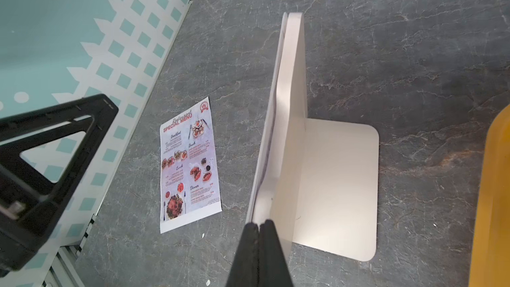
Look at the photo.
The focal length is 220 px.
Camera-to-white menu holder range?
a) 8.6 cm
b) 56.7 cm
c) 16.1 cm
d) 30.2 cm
d)
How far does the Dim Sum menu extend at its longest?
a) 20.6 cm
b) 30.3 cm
a)
